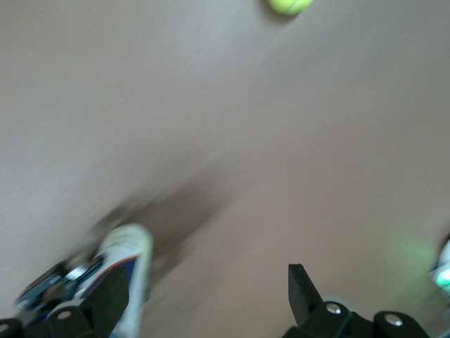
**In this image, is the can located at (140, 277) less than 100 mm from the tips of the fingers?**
no

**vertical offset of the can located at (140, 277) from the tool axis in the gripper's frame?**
98 mm down

